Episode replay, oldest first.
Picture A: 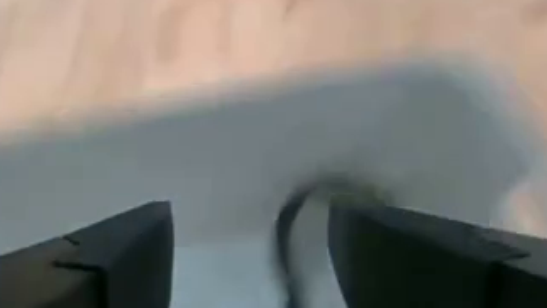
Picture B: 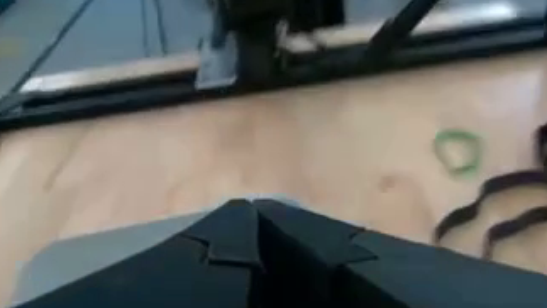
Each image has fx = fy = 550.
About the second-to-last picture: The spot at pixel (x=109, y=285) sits 6.3 cm from the camera.
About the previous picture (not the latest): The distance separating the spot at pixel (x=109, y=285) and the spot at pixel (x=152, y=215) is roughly 3.0 cm.
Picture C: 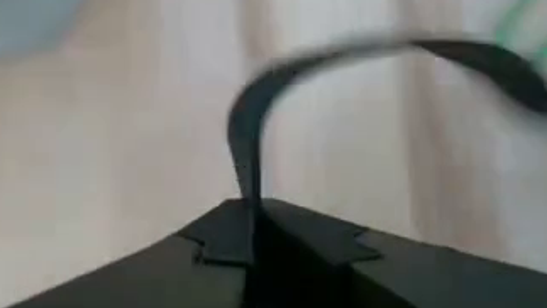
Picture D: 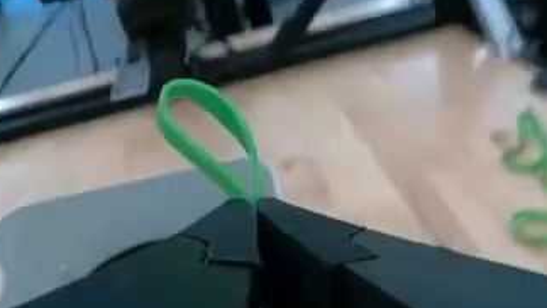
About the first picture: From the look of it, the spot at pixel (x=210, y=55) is 30.1 cm from the camera.
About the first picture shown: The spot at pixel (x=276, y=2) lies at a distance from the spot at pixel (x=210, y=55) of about 5.4 cm.
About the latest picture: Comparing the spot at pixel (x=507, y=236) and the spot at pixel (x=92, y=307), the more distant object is the spot at pixel (x=507, y=236).
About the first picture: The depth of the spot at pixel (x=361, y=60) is 28.8 cm.
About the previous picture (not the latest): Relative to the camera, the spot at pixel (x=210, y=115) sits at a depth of 18.2 cm.
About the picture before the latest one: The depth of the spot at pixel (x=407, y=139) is 17.6 cm.
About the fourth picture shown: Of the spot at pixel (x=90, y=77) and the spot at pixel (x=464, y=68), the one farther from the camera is the spot at pixel (x=90, y=77).
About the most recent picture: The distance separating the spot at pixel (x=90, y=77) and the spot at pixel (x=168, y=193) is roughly 47.8 cm.
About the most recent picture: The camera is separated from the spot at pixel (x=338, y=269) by 7.2 cm.
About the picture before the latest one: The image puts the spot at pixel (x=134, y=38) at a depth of 18.6 cm.
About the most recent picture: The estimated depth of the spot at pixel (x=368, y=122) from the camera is 54.3 cm.
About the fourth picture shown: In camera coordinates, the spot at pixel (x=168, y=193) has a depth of 37.7 cm.
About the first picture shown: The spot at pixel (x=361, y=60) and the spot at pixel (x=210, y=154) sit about 11.5 cm from each other.
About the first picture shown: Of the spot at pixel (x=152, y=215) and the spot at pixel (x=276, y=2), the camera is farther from the spot at pixel (x=276, y=2).
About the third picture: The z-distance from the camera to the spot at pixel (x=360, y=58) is 17.8 cm.
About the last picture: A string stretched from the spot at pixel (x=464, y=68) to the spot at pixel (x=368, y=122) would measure 13.8 cm.
